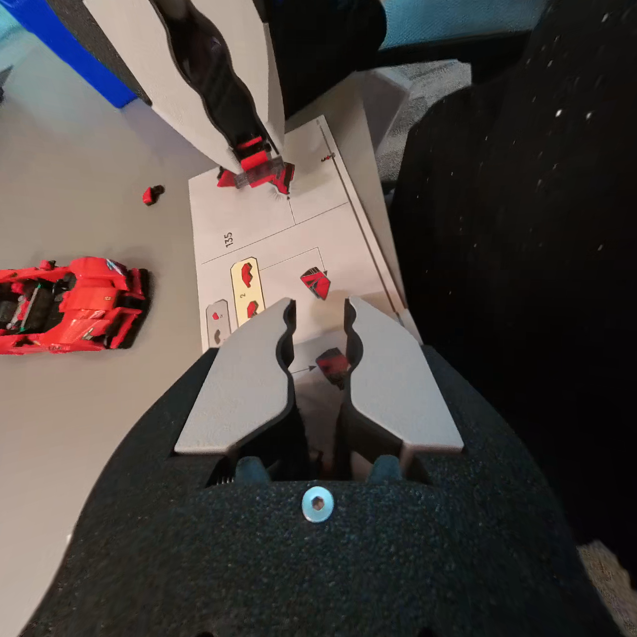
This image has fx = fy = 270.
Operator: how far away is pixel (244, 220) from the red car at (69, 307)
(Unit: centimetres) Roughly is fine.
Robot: 13
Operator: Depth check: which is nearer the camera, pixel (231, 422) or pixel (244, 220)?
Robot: pixel (231, 422)
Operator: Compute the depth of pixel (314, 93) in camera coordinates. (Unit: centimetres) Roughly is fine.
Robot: 22
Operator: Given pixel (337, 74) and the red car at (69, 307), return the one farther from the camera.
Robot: pixel (337, 74)
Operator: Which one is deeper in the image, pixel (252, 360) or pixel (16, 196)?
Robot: pixel (16, 196)
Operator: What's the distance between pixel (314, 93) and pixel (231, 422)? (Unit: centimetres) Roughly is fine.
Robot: 26
